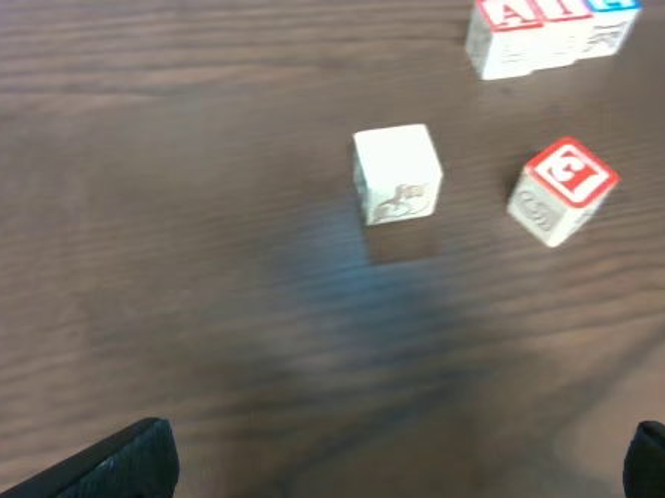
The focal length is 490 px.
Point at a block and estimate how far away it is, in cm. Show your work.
Position in the image: (566, 183)
Edge pixels: (526, 228), (591, 153)
Size in the image = √((591 − 526)² + (228 − 153)²) = 99 px
Physical size ≈ 4.2 cm
Depth = focal length × physical size ÷ size in the image = 490 × 4.2 ÷ 99 = 20.8 cm
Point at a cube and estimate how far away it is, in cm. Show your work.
Position in the image: (398, 174)
Edge pixels: (391, 127), (403, 220)
Size in the image = √((403 − 391)² + (220 − 127)²) = 94 px
Physical size ≈ 4.0 cm
Depth = focal length × physical size ÷ size in the image = 490 × 4.0 ÷ 94 = 20.9 cm
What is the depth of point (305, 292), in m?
0.202
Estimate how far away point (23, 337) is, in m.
0.184
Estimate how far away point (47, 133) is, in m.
0.230
